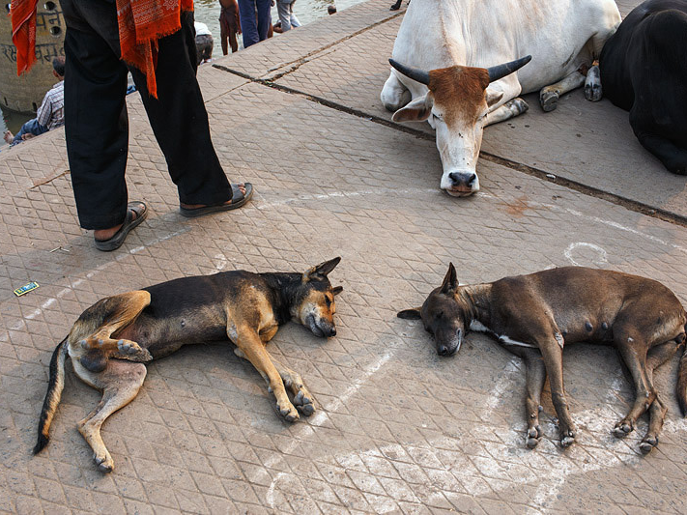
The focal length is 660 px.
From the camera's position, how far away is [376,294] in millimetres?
4154

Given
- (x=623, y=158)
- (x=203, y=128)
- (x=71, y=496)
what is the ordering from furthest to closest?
1. (x=623, y=158)
2. (x=203, y=128)
3. (x=71, y=496)

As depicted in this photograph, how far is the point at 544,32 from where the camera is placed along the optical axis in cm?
663

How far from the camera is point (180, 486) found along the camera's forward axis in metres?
2.95

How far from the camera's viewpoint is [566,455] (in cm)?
317

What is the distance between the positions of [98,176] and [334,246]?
160 cm

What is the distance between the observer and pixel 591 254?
455cm

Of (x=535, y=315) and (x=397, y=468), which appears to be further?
(x=535, y=315)

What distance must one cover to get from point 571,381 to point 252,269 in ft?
6.70

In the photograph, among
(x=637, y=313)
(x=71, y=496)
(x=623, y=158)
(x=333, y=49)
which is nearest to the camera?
(x=71, y=496)

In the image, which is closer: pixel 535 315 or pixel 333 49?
pixel 535 315

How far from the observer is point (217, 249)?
4439 mm

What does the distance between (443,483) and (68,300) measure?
8.02 feet

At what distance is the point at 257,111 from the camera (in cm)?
620

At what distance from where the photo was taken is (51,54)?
8824mm

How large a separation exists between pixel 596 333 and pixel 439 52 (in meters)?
3.04

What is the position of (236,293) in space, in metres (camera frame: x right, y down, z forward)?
(-0.60, 0.20, 3.70)

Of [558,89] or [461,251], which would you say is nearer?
[461,251]

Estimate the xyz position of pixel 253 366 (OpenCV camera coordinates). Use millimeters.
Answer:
(-488, 593, 3593)

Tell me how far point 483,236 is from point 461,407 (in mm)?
1659

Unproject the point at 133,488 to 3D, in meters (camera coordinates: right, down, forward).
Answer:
(-0.93, 1.02, 2.94)

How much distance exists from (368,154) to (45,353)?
3118 mm

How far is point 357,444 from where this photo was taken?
318 cm
